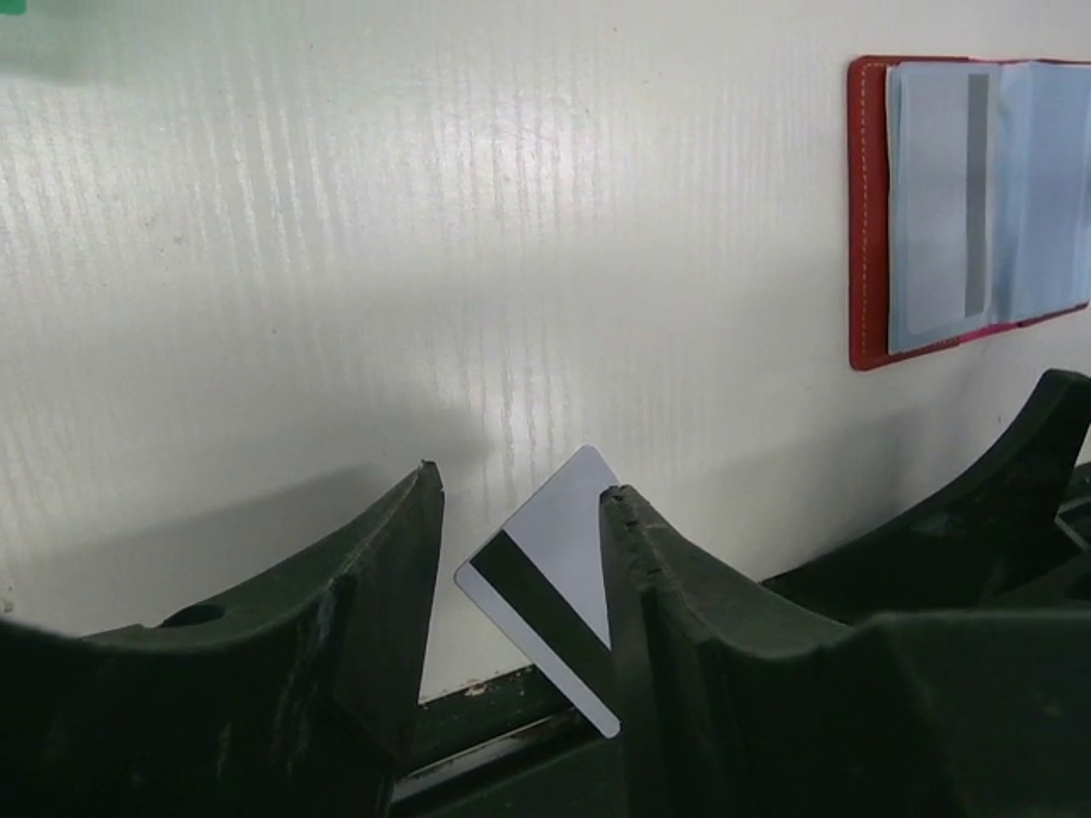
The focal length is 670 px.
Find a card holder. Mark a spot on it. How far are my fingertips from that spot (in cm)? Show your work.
Where the fingertips would meet: pixel (521, 501), depth ~ 14.9 cm
Card holder: pixel (967, 152), depth ~ 23.7 cm
Ahead = object depth - fingertip depth = 23.7 - 14.9 = 8.8 cm
Right of the fingertips ~ 15.6 cm
Down from the fingertips ~ -11.4 cm
Distance = sqrt(ahead**2 + right**2 + down**2) = sqrt(8.8**2 + 15.6**2 + (-11.4)**2) = 21.2 cm
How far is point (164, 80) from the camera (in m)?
0.129
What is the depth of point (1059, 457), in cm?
21.5
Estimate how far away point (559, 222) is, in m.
0.174
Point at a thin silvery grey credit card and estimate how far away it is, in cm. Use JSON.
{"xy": [532, 578], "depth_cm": 18.9}
